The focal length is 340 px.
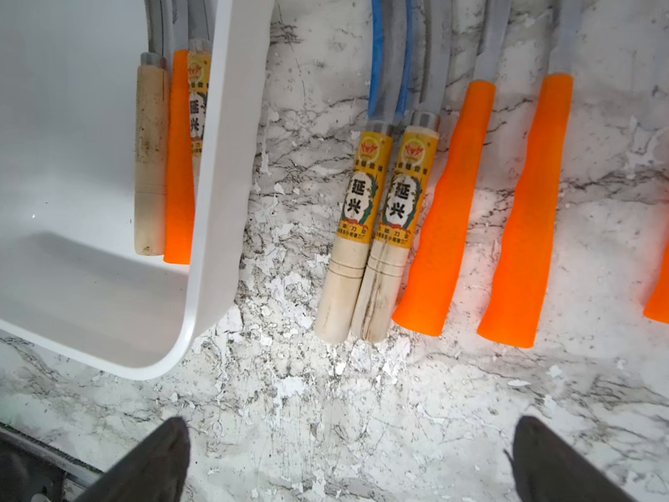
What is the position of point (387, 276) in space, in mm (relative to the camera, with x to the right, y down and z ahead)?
(33, 14, 207)

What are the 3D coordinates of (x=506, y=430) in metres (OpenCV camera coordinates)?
(0.112, 0.109, 0.218)

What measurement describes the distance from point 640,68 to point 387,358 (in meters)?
0.21

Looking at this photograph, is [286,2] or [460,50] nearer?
[460,50]

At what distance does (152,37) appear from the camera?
0.806ft

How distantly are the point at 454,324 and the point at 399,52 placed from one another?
0.16m

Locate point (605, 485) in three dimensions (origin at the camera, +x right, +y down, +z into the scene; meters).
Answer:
(0.056, 0.045, 0.069)

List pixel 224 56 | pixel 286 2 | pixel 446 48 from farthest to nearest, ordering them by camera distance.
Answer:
pixel 286 2 → pixel 446 48 → pixel 224 56

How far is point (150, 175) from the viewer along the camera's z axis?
0.24 m

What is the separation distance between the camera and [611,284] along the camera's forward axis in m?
0.19

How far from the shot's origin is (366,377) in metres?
0.24

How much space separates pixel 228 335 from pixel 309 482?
0.409ft

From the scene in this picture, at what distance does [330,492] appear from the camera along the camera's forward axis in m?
0.26

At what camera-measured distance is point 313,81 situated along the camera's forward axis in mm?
228

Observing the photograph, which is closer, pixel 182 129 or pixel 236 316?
pixel 182 129

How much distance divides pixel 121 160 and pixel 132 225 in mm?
50

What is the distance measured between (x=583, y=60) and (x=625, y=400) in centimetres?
18.5

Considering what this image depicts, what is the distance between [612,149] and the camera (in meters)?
0.18

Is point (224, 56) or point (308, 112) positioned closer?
point (224, 56)

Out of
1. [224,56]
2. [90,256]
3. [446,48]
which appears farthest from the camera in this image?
[90,256]

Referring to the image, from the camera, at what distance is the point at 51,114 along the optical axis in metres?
0.29

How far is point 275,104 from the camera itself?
23.8 centimetres

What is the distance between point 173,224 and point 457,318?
208mm
